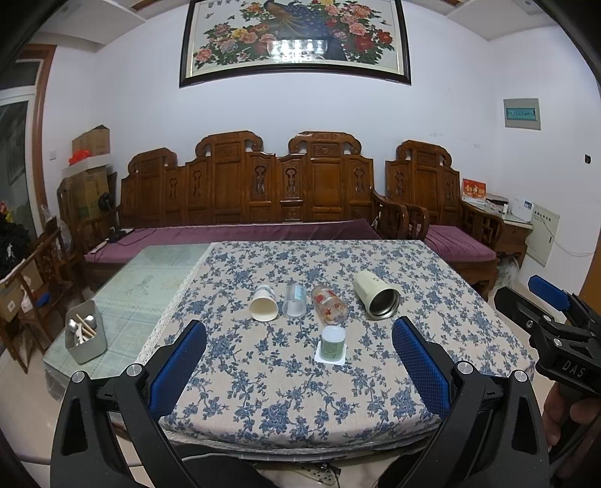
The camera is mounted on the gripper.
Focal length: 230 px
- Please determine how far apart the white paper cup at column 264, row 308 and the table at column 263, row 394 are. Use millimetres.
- Close to 219 millimetres.
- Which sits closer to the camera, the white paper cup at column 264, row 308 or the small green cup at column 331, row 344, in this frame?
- Pretty sure it's the small green cup.
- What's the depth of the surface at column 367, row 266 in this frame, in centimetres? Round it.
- The camera is 80 centimetres from the surface at column 367, row 266.
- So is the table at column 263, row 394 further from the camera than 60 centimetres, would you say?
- no
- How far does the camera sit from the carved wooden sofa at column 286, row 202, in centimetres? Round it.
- 159 centimetres.
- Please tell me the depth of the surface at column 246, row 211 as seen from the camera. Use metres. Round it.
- I'd estimate 1.61 metres.
